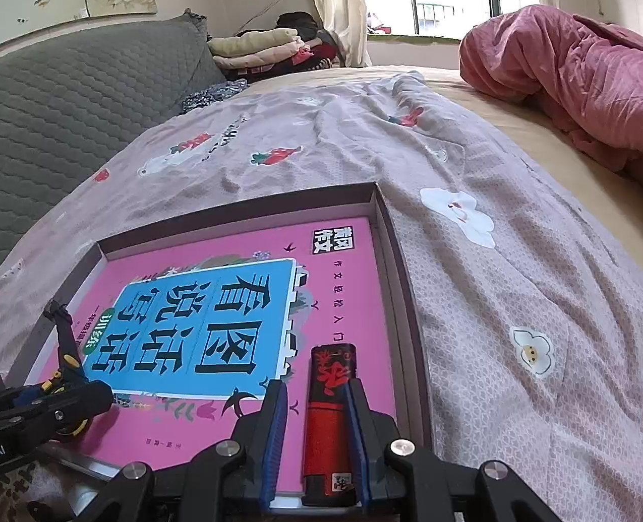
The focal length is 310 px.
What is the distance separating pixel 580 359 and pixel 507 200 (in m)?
0.17

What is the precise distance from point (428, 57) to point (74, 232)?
2.86 m

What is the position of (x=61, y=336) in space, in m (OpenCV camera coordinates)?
(-0.187, 0.045, 0.159)

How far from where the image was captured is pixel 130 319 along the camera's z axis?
0.689 ft

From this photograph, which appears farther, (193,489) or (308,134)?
(308,134)

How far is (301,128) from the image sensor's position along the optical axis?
504mm

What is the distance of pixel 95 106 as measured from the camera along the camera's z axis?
0.72 m

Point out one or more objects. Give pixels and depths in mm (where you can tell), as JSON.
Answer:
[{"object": "crumpled pink quilt", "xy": [612, 88]}, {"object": "red-and-black cigarette lighter", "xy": [331, 400], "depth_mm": 126}]

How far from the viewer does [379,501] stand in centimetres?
5.6

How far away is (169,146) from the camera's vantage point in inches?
24.21

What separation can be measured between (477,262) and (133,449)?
0.808 feet

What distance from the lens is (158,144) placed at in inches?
25.59

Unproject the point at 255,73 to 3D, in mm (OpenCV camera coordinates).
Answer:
(-374, -1122, 1553)

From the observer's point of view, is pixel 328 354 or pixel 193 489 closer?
pixel 193 489

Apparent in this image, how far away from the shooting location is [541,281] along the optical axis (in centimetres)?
18.3

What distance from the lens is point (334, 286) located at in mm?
200

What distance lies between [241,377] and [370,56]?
9.401 feet

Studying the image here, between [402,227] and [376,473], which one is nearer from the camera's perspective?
[376,473]
